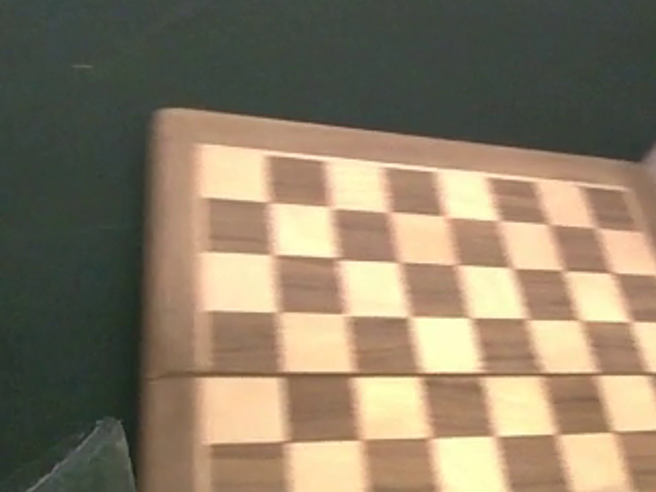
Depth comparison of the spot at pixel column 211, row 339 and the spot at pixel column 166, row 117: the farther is the spot at pixel column 166, row 117.
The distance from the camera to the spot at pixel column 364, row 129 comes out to eighteen inches.
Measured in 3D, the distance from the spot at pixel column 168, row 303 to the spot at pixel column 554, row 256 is eight inches.
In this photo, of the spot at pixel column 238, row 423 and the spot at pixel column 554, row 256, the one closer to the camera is the spot at pixel column 238, row 423.
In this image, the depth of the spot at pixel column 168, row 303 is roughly thirteen inches.
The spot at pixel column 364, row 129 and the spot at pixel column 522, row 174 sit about four inches from each other.
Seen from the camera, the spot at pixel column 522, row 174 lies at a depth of seventeen inches.
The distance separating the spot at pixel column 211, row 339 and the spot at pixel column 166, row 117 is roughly five inches.
